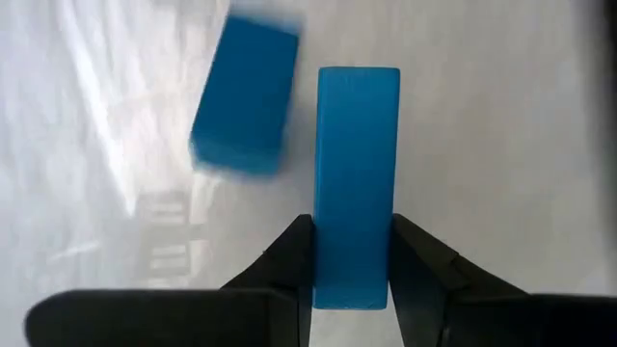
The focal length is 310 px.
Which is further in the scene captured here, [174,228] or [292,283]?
[174,228]

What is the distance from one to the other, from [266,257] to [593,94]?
0.609 ft

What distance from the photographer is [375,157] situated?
8.8 centimetres

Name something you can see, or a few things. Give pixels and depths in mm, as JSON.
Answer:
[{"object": "blue bar", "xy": [357, 165], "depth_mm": 88}]

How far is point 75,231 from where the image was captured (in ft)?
0.382

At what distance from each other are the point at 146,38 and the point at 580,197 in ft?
0.706

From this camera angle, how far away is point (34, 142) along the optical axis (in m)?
0.112

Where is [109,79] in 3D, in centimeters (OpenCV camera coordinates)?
(-7.6, -3.7, 11.6)

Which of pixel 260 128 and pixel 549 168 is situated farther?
pixel 549 168

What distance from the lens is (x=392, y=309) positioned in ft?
0.467

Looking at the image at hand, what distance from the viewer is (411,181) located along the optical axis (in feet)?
0.461

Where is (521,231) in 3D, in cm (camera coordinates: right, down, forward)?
(10.4, 2.7, 15.3)

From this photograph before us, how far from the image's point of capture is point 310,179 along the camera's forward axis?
132 millimetres

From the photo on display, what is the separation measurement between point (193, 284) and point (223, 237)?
0.022m

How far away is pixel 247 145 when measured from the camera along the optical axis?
0.340ft

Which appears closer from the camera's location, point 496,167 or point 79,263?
point 79,263

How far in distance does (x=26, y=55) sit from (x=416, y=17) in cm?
15.3

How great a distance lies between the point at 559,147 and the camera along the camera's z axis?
0.155 metres
